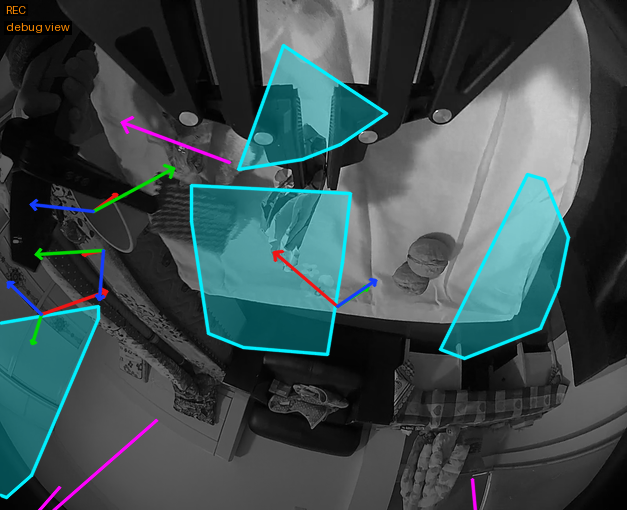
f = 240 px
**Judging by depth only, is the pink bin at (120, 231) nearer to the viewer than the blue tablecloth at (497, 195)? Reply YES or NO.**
NO.

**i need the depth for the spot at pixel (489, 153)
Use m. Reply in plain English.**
Its depth is about 0.136 m.

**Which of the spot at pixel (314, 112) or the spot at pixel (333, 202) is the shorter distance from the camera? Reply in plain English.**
The spot at pixel (314, 112), it seems.

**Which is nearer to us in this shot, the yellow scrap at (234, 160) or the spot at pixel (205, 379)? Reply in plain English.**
I'd say the yellow scrap at (234, 160).

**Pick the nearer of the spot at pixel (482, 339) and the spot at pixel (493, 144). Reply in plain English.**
Going with the spot at pixel (493, 144).

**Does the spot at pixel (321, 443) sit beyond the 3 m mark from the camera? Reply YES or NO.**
NO.

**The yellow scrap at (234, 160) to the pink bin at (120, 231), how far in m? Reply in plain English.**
Somewhere around 0.354 m.

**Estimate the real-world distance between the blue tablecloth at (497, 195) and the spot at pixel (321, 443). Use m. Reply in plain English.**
About 1.734 m, straight-line.

